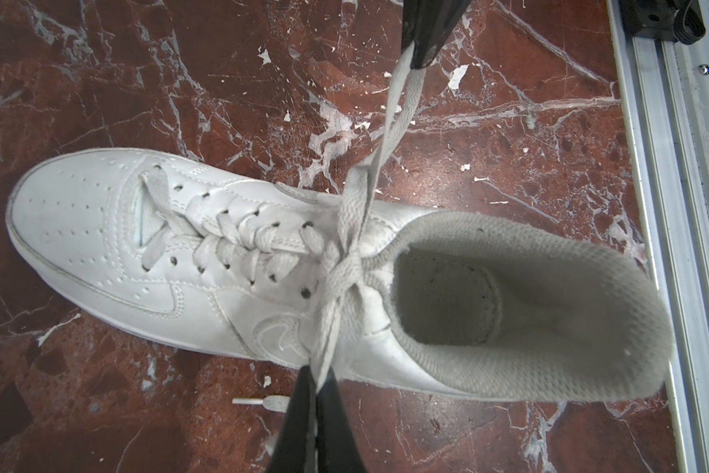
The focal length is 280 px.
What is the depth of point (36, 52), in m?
0.20
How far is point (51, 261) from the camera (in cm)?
13.3
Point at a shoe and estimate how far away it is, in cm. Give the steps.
Position in the image: (220, 262)
Opposite edges: (10, 196), (552, 235)
Apparent size = sqrt((552 - 10)^2 + (235 - 196)^2) = 543 px
Actual size ≈ 24.5 cm
Depth = focal length * actual size / apparent size = 280 * 24.5 / 543 = 12.6 cm
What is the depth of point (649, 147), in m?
0.24
